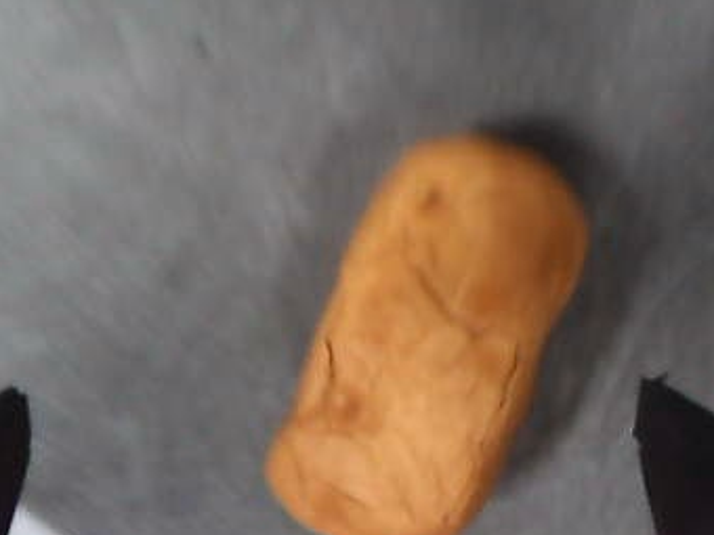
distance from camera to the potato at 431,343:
7 inches.
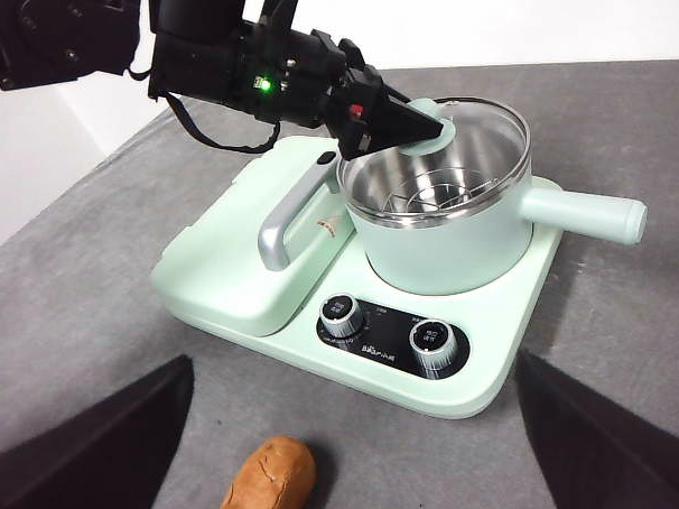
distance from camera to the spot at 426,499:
14 inches.
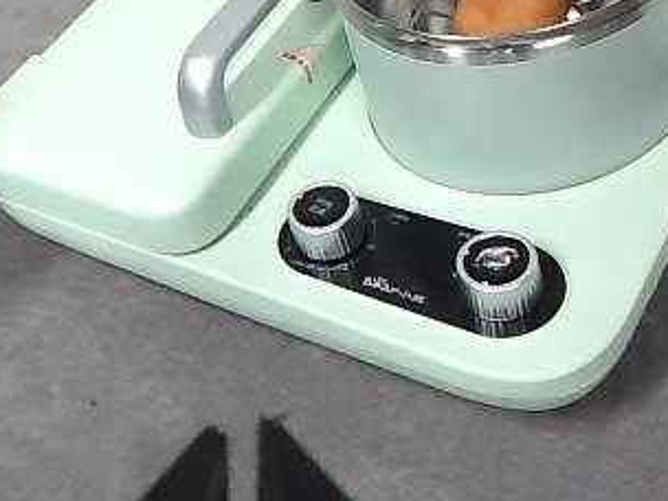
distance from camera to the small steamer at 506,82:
16 inches.
